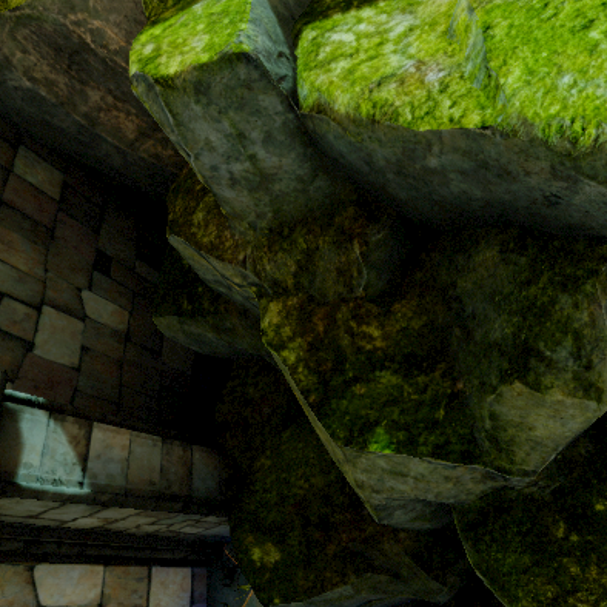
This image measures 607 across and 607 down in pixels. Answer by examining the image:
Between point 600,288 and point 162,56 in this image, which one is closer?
point 600,288

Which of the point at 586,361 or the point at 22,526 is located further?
the point at 22,526

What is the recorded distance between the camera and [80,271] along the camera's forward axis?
6.38 meters

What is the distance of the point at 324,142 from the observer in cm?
285

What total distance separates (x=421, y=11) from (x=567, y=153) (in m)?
1.30

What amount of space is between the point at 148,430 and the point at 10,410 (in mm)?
1183

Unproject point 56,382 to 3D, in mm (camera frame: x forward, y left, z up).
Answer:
(5506, 2573, -824)

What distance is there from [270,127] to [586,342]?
6.81 ft

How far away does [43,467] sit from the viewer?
387 centimetres

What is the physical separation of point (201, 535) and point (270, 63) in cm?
503

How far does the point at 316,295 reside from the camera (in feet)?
11.3

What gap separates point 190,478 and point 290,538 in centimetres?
111

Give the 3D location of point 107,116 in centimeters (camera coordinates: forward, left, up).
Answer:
(457, 174, 170)

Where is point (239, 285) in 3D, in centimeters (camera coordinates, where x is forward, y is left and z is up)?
(399, 49, 15)

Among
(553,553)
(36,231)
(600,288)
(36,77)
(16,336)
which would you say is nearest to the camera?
(600,288)

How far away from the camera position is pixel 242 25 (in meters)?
2.69

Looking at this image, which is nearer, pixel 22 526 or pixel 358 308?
pixel 358 308

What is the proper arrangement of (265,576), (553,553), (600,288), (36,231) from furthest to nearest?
(36,231) > (265,576) > (553,553) > (600,288)

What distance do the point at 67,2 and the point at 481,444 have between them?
4.39 metres

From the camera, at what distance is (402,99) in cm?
226

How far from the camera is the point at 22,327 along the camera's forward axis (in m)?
5.41

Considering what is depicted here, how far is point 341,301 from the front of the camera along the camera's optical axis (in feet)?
10.9

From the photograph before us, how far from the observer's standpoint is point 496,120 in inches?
75.4
